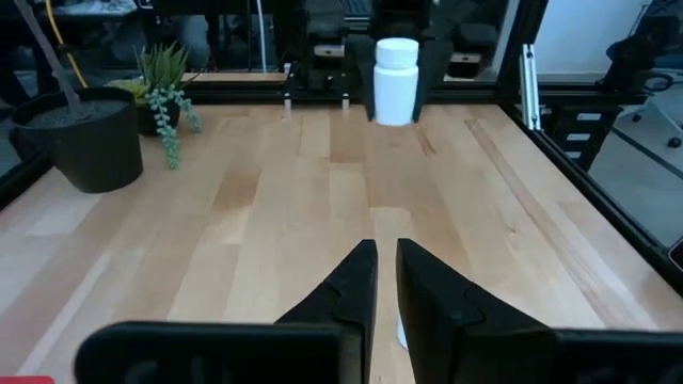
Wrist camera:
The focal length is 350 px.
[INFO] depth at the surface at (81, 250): 0.35 m
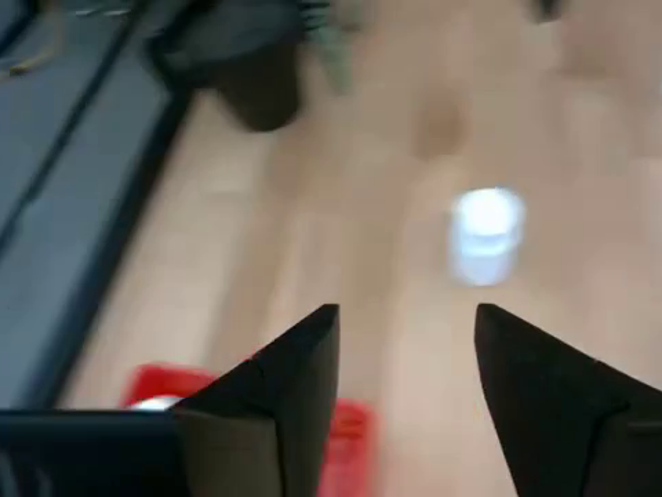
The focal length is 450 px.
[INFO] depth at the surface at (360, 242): 0.36 m
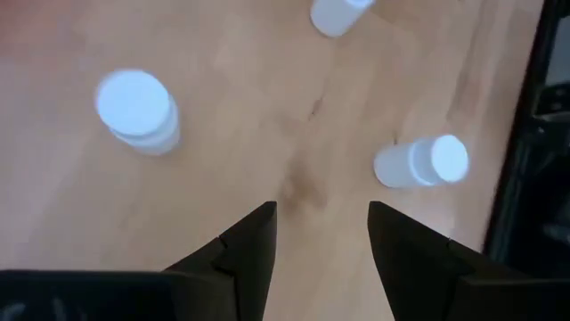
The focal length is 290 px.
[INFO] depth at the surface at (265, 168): 0.24 m
